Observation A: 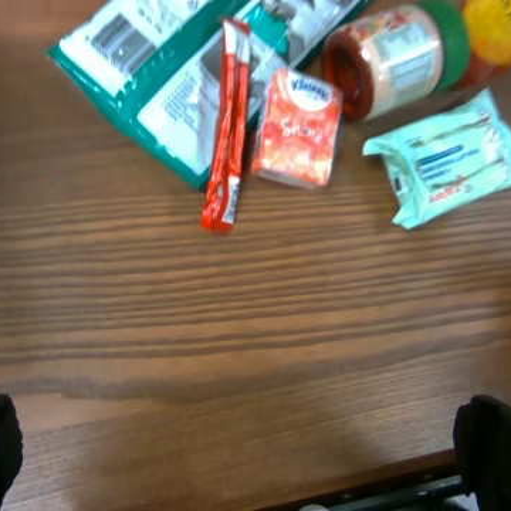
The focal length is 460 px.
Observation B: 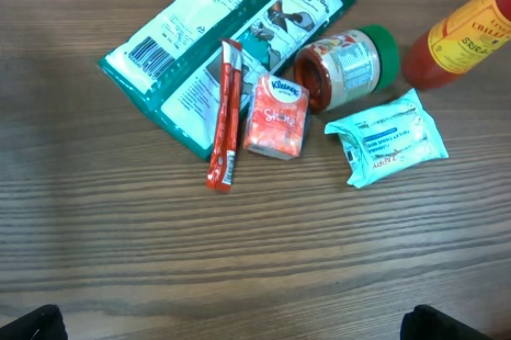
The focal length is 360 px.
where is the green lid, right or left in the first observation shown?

right

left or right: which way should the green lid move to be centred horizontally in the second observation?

left

